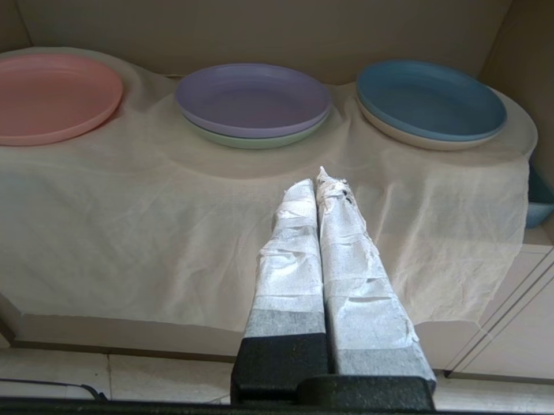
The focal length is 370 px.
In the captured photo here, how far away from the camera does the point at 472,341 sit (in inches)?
24.07

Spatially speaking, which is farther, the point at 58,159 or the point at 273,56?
the point at 273,56

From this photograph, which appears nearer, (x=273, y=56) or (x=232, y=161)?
(x=232, y=161)

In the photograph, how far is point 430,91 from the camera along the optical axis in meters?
0.535

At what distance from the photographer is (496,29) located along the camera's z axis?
0.591 m

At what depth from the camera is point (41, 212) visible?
436 mm

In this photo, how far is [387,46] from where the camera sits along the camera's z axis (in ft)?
2.033

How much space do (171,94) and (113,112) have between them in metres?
0.078

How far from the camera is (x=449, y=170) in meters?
0.418

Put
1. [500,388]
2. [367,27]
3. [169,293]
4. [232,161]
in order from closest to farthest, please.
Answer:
1. [232,161]
2. [169,293]
3. [367,27]
4. [500,388]

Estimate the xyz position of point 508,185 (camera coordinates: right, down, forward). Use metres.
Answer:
(0.268, -0.025, 0.423)

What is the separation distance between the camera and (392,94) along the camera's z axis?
1.685 feet

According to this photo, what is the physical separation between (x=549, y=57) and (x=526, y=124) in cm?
9.4

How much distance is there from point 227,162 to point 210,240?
0.090 metres

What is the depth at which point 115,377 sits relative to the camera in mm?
694

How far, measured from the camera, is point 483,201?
0.425 meters

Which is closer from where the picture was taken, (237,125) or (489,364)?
(237,125)

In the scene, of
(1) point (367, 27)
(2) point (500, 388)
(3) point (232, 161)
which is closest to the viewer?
(3) point (232, 161)

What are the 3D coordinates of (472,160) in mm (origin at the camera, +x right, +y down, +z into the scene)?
(226, -54, 424)

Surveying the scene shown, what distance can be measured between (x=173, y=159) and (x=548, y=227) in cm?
46.5

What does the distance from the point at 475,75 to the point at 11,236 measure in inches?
29.59

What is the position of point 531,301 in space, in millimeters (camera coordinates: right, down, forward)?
(370, 136, 528)

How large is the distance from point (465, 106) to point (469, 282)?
238 millimetres
